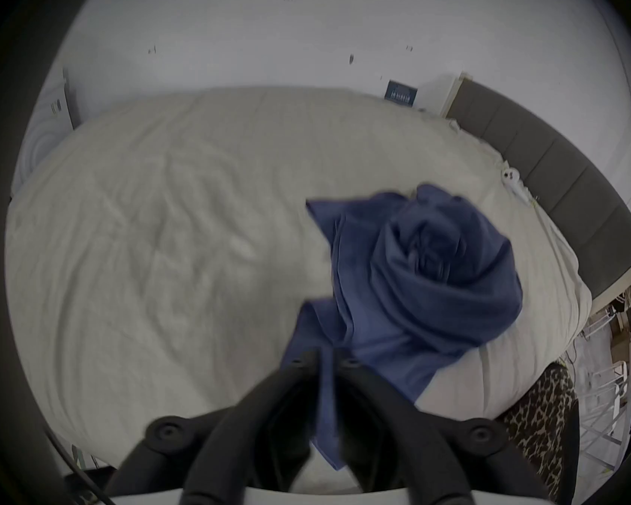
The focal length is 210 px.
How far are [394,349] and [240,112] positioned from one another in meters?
0.596

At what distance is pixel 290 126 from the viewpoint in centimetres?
42.1

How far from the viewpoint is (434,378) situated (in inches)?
6.45

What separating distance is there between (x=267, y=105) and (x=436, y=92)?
3.264 ft

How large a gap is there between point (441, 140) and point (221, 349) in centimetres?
78.4

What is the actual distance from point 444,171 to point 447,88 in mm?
953

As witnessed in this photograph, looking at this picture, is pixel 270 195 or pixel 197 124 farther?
pixel 197 124

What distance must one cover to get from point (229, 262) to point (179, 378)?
12.4 centimetres

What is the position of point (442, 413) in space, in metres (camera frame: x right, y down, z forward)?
(0.124, 0.161, 0.145)

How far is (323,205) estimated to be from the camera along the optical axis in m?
0.265

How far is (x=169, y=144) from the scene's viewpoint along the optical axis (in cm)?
32.1

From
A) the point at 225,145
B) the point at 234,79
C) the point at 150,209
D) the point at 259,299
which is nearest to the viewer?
the point at 259,299

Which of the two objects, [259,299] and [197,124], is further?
[197,124]

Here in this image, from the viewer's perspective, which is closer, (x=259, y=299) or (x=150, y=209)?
(x=259, y=299)

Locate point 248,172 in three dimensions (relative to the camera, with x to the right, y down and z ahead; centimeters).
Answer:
(-10.1, -11.9, 29.4)

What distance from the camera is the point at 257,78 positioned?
0.753m

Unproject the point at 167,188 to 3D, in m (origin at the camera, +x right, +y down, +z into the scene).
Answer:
(-0.216, -0.094, 0.254)

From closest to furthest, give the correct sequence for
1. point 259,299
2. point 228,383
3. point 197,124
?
point 228,383
point 259,299
point 197,124

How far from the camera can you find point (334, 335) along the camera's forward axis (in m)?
0.170

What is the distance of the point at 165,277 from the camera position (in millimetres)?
184

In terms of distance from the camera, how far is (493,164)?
54.8cm

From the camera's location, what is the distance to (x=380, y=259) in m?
0.200

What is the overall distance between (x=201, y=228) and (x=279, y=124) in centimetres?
32.8
